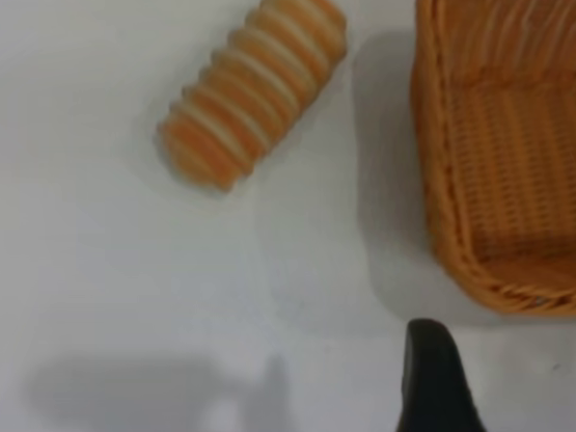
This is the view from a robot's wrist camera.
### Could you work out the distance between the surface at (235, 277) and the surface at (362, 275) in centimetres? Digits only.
6.8

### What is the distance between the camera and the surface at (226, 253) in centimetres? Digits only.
32.9

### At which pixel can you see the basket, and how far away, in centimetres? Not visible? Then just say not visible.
(532, 140), 37.2 centimetres

